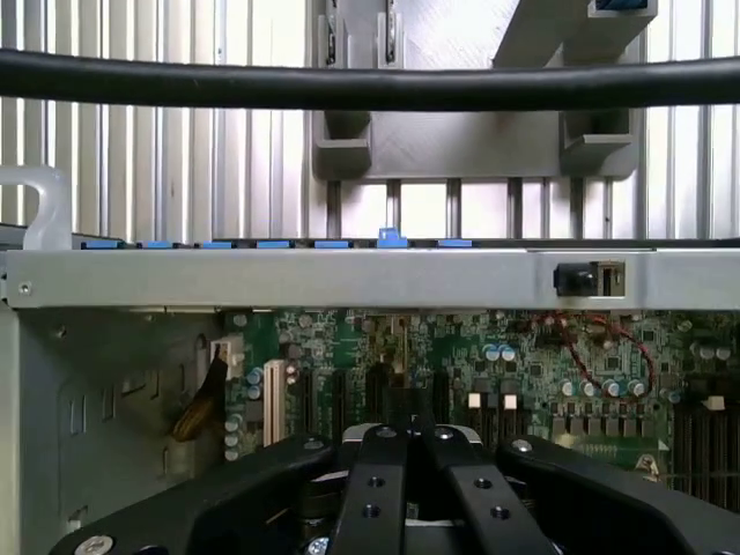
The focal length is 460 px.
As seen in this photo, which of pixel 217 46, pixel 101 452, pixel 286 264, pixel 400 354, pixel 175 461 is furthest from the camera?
pixel 217 46

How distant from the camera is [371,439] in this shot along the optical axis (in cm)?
11.4

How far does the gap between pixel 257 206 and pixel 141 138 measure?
9.4 cm

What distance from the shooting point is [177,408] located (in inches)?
9.71

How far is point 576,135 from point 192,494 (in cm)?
28.4

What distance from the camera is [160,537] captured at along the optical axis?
7.3 cm

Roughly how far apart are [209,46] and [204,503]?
12.10 inches

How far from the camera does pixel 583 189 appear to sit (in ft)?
0.965

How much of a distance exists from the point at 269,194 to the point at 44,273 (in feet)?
0.593

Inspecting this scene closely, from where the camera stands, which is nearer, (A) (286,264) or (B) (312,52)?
(A) (286,264)

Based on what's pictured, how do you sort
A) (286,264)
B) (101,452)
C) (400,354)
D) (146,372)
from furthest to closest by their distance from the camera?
(400,354)
(146,372)
(101,452)
(286,264)

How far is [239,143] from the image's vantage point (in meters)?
0.305

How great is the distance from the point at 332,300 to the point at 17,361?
0.336 ft

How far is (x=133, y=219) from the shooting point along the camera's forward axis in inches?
12.13

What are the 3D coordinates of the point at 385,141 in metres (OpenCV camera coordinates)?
(0.011, -0.092, 0.295)

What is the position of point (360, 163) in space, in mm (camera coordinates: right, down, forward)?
(-6, -75, 286)

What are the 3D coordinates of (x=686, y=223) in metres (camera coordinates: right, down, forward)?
(0.205, -0.038, 0.291)

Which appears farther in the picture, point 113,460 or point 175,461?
point 175,461

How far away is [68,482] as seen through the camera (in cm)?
16.5

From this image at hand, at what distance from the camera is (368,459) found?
0.100 metres

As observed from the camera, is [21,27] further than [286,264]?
Yes

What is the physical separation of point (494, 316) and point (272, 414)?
5.80 inches

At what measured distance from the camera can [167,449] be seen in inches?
9.26
